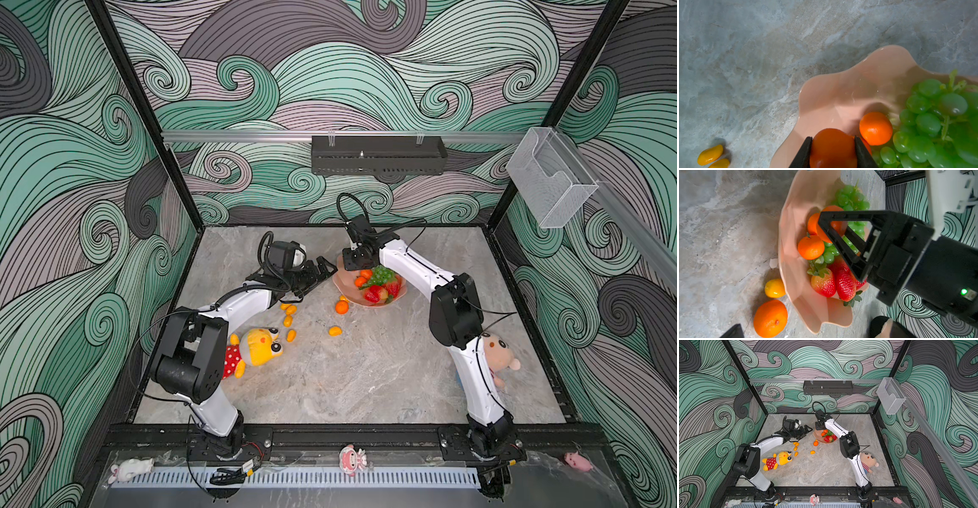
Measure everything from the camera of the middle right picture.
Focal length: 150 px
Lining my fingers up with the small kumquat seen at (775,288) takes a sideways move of 0.06 m to the left.
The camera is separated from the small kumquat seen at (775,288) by 0.21 m.
